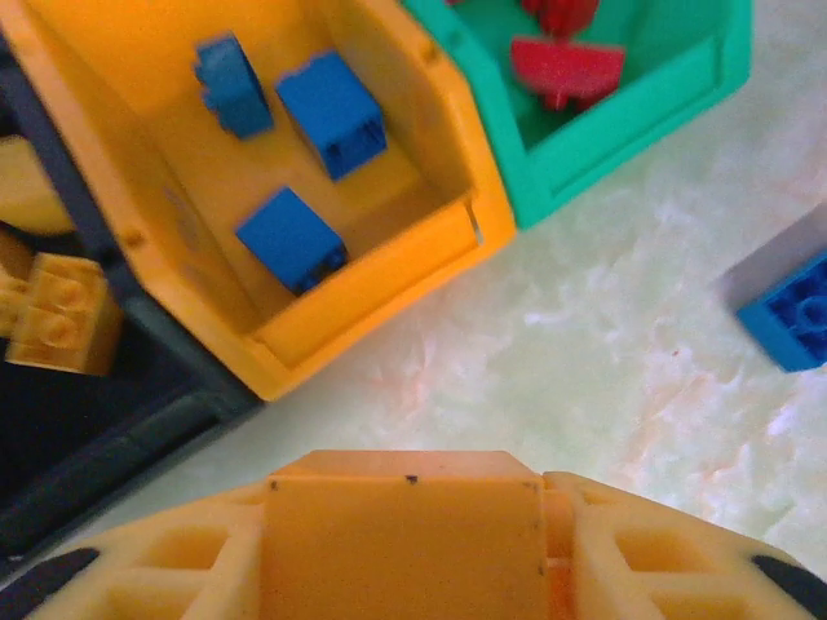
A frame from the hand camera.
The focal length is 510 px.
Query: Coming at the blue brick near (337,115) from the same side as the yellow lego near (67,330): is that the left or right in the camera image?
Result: Left
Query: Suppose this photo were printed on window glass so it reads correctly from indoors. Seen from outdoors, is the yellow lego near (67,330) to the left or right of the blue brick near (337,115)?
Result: Right
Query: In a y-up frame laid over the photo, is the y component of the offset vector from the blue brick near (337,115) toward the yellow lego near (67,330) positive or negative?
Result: Negative
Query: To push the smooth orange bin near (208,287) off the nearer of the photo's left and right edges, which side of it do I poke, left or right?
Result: Right
